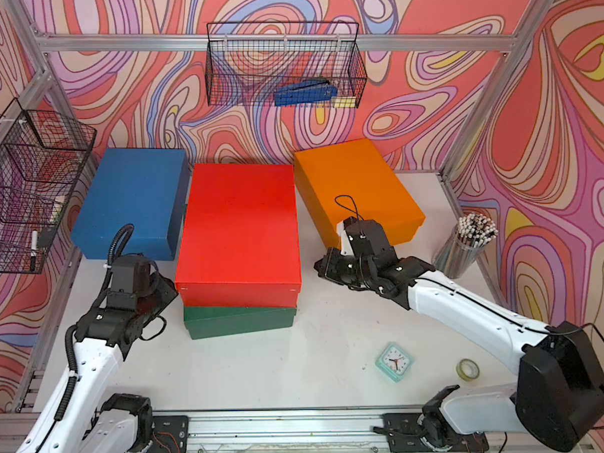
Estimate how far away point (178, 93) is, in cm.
104.6
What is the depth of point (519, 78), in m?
0.933
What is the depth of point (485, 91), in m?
1.023
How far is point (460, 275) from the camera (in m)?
0.979
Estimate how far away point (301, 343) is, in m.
0.889
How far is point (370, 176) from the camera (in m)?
1.058
